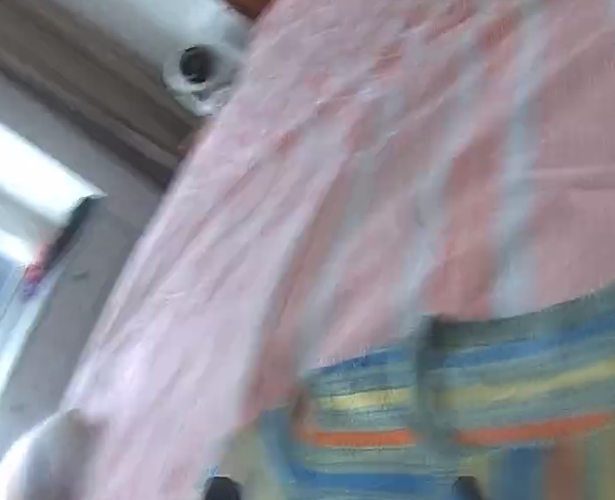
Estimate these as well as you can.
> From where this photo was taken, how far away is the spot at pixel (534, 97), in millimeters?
That's 384 mm.
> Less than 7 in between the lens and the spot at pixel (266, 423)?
no
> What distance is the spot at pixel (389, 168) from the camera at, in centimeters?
About 48.8 cm.
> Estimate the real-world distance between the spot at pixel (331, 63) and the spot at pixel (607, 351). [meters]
~0.753 m
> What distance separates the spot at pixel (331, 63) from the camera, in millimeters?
The spot at pixel (331, 63) sits about 870 mm away.
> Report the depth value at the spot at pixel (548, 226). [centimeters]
29.5 cm from the camera.
